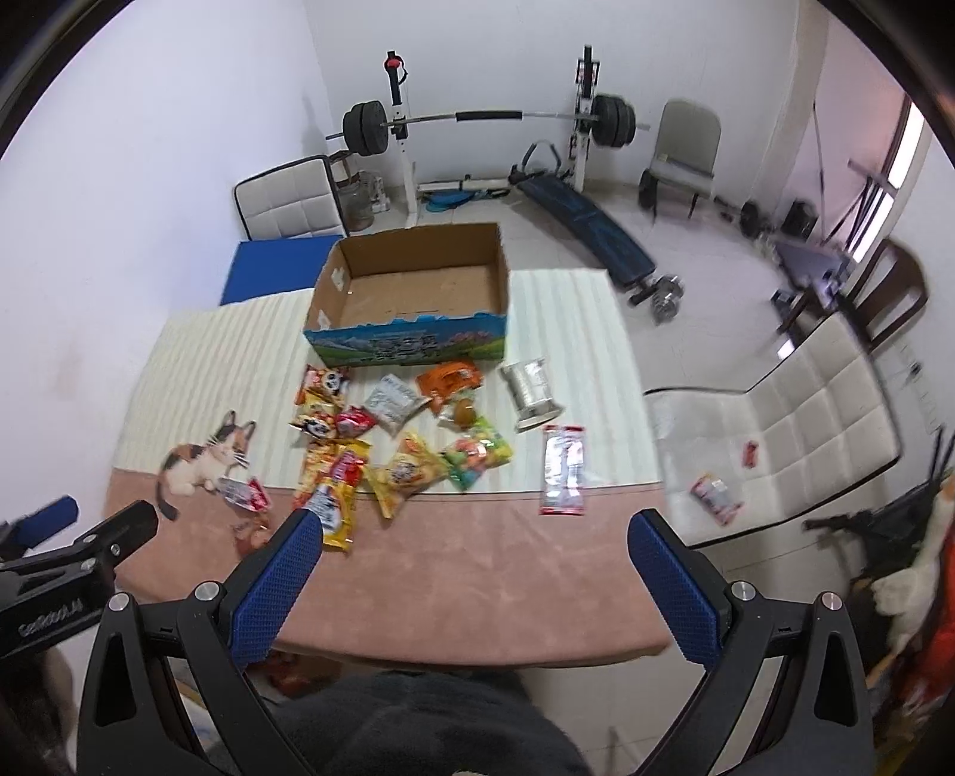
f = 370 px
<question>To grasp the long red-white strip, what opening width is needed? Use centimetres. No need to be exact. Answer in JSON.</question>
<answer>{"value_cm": 6}</answer>
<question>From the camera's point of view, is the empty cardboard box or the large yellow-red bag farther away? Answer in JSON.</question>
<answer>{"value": "empty cardboard box"}</answer>
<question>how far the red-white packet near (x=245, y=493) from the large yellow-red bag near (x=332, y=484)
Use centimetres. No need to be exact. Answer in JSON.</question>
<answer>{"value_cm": 17}</answer>
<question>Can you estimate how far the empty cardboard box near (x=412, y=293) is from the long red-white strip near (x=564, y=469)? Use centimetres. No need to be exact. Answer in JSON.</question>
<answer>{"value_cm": 44}</answer>
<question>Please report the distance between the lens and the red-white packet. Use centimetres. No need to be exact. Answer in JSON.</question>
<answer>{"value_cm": 50}</answer>
